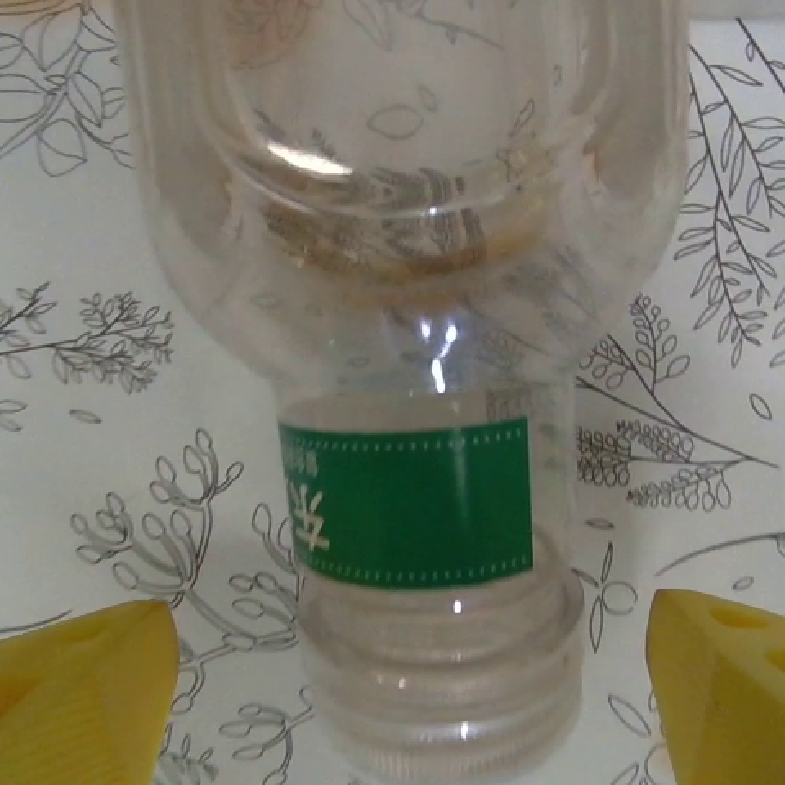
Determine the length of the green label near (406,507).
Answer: 29 mm or so.
